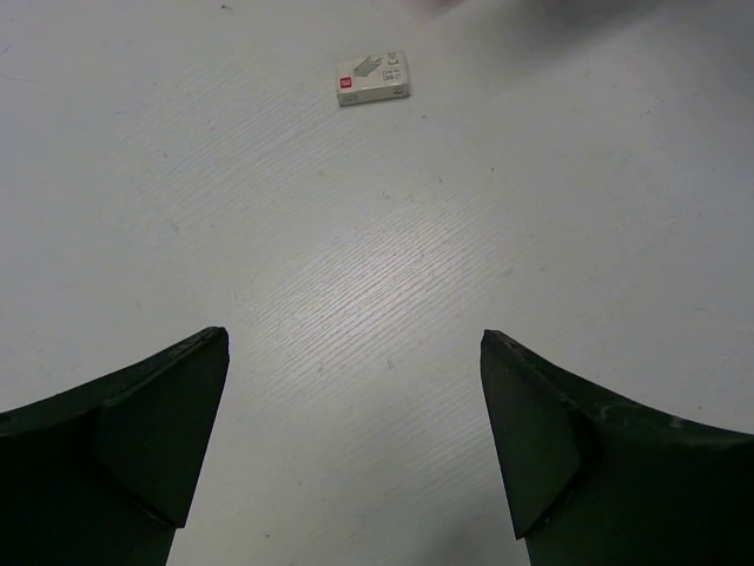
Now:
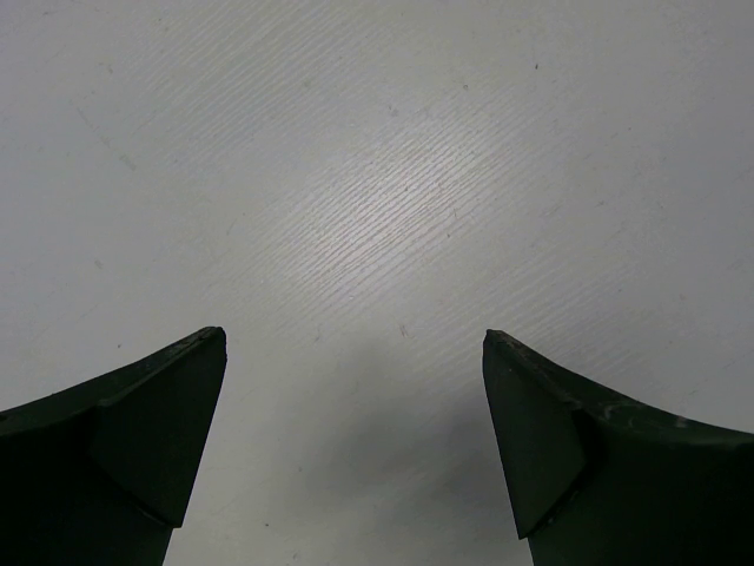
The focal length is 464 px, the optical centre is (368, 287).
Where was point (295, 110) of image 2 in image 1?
[310, 191]
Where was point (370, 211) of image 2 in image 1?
[366, 270]
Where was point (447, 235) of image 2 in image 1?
[426, 289]
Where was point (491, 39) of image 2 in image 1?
[460, 149]
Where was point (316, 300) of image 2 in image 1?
[320, 338]
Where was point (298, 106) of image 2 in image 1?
[313, 189]
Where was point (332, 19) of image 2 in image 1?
[342, 128]
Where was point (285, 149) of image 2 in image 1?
[301, 220]
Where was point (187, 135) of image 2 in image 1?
[223, 206]
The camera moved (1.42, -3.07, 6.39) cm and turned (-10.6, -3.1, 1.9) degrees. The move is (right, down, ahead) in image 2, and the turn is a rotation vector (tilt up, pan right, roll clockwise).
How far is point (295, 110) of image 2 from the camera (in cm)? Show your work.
Same point in image 1: (310, 191)
Lens distortion: small
Without the rotation = (310, 191) rotated by (10.6, 3.1, -1.9) degrees = (328, 99)
Parallax in x = 328 - 295 = 33 px
Pixels from centre = 328 - 368 = -40 px
Depth = (focal length · move right - pixels from centre · move ahead) / parallax = (464 · 1.42 - (-40) · 6.39) / 33 = (658.88 - (-255.6)) / 33 = 914.48 / 33 = 27.7 cm
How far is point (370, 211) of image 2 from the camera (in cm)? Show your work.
Same point in image 1: (366, 270)
Lens distortion: small
Without the rotation = (366, 270) rotated by (10.6, 3.1, -1.9) degrees = (389, 182)
Parallax in y = 182 - 211 = -29 px
Pixels from centre = 182 - 287 = -105 px
Depth = (focal length · move down - pixels from centre · move ahead) / parallax = (464 · (-3.07) - (-105) · 6.39) / (-29) = (-1424.48 - (-670.95)) / (-29) = -753.53 / (-29) = 26.0 cm
